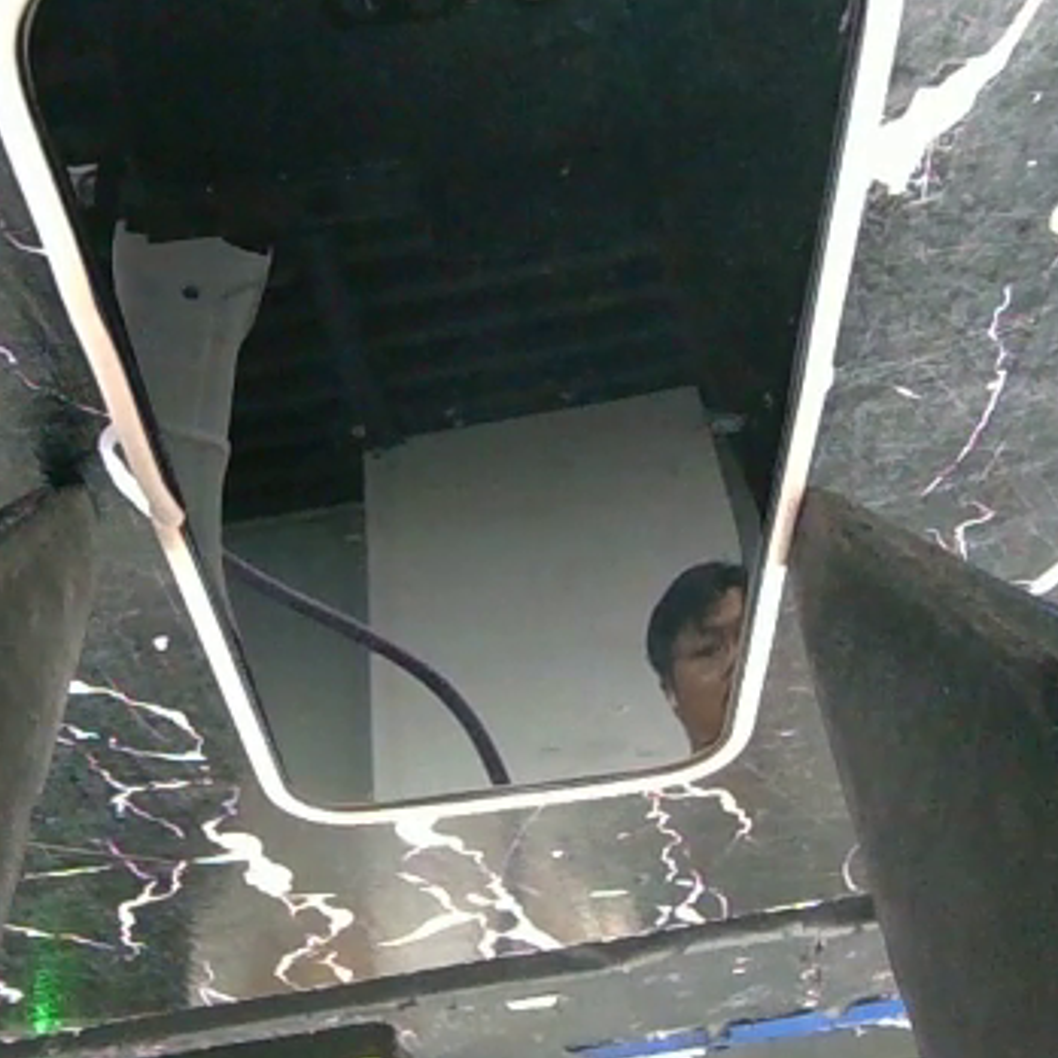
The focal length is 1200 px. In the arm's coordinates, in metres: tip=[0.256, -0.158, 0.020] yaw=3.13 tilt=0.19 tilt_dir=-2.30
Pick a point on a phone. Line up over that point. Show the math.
Phone: pixel (439, 147)
Where the gripper would land: (440, 516)
Error right in the image ≈ -0.001 m
Error up in the image ≈ 0.057 m
Image right, in the arm's axes = (cos(yaw), sin(yaw)) = (cos(3.13), sin(3.13)) = (-1.000, 0.012)
Image up, in the arm's axes = (-sin(yaw), cos(yaw)) = (-0.012, -1.000)
Move = error right × image right + error up × image up = -0.001 × (-1.000, 0.012) + 0.057 × (-0.012, -1.000) = (0.000, -0.057) m
Target = tip + move = (0.256, -0.158) + (0.000, -0.057) = (0.256, -0.215) m
Distance to move = √(0.000² + (-0.057)²) = 0.057 m
Already lined up (within 0.02 m)? 0.057 ≥ 0.02, so no
